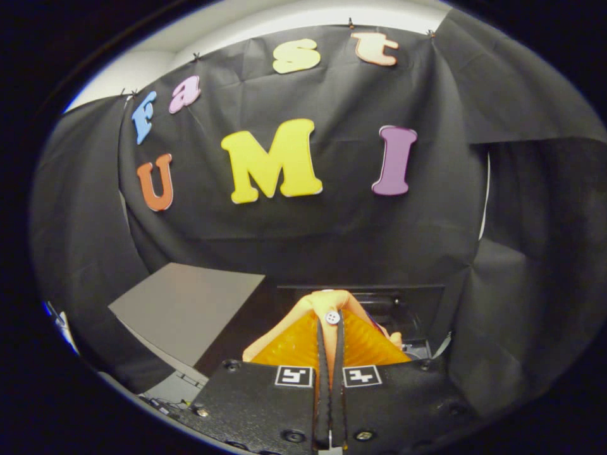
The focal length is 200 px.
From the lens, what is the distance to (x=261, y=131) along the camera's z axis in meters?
0.651

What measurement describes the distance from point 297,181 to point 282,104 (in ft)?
1.128

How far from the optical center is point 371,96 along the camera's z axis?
54.3 cm

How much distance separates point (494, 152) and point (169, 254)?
154.9 cm

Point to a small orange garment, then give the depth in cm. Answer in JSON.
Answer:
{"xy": [359, 345], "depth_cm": 8.8}

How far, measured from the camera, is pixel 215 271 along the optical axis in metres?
0.505

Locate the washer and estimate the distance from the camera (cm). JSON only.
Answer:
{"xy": [403, 309], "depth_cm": 36.2}

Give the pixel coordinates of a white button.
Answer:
[332,317]

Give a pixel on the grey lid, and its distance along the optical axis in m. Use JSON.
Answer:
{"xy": [188, 309], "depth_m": 0.337}

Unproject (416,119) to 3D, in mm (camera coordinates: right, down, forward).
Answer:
(385, -452, 546)

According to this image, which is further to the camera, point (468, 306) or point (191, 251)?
point (191, 251)

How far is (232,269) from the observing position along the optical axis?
35.05 inches

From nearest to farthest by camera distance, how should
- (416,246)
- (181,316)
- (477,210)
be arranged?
(181,316) → (477,210) → (416,246)

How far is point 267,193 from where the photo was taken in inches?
28.86

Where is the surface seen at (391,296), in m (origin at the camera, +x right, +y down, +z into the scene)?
(0.174, 0.163, 0.365)

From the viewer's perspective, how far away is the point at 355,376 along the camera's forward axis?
5.8 centimetres

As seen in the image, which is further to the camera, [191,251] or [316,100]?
[191,251]

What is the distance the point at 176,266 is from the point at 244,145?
531 mm

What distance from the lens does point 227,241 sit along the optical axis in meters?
0.841

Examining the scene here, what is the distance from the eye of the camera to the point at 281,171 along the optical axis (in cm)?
69.8

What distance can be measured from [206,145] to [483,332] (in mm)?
1386
